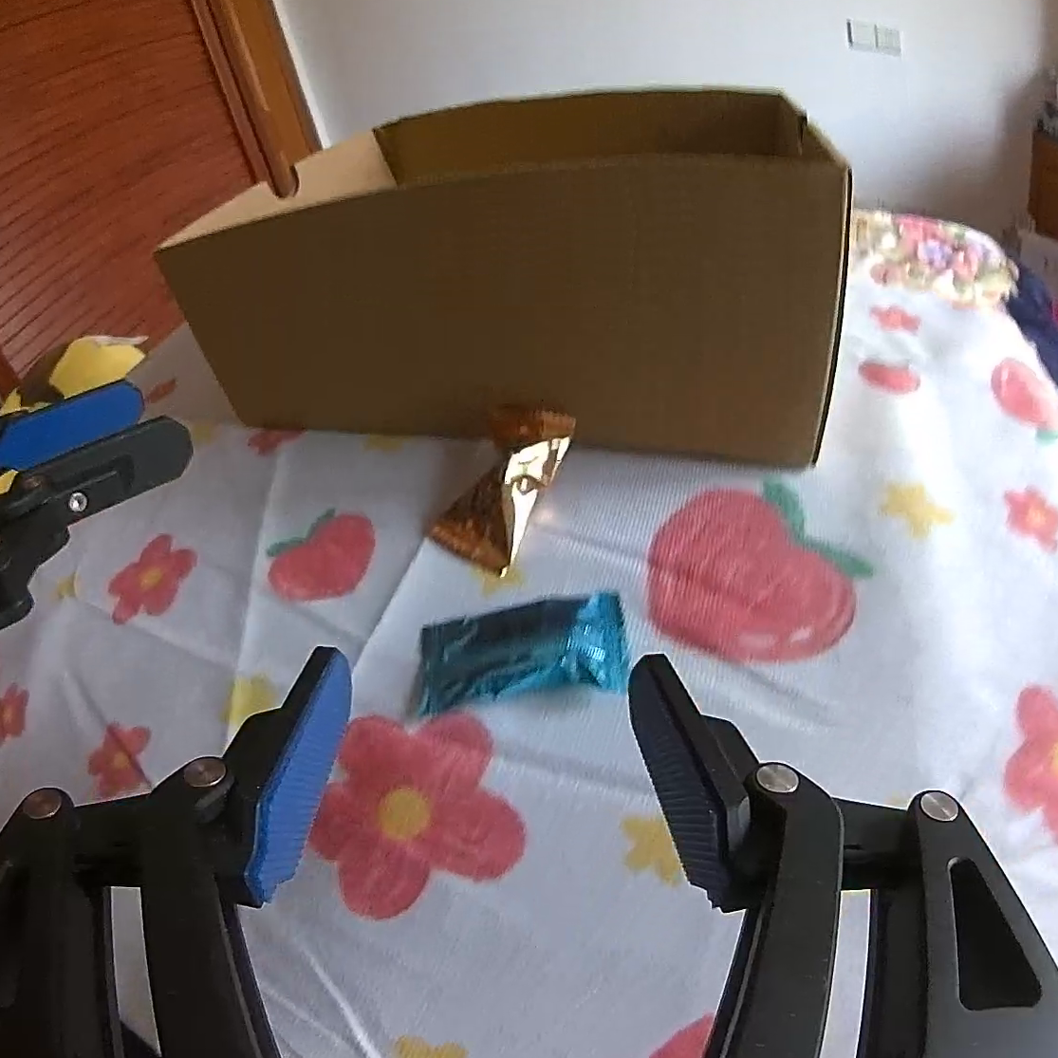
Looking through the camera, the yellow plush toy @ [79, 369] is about 56 centimetres away.
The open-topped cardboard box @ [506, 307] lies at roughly 20 centimetres from the camera.
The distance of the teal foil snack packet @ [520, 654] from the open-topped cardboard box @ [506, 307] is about 12 centimetres.
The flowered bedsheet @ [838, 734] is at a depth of 13 centimetres.
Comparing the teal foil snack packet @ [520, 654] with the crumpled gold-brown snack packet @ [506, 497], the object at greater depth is the crumpled gold-brown snack packet.
